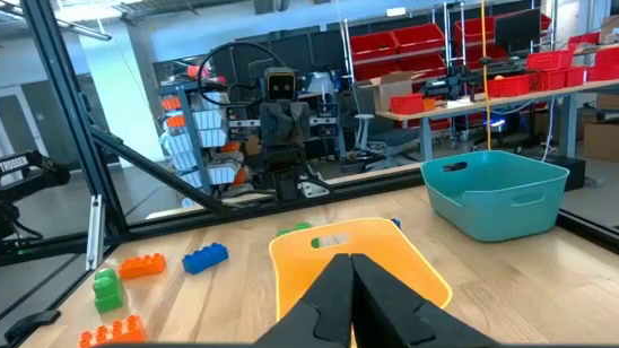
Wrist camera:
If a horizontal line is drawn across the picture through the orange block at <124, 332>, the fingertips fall above it.
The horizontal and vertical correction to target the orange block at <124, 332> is 214 mm to the left and 209 mm down.
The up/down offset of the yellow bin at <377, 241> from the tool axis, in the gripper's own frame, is 126 mm down.
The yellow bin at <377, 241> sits 309 mm from the gripper's fingertips.
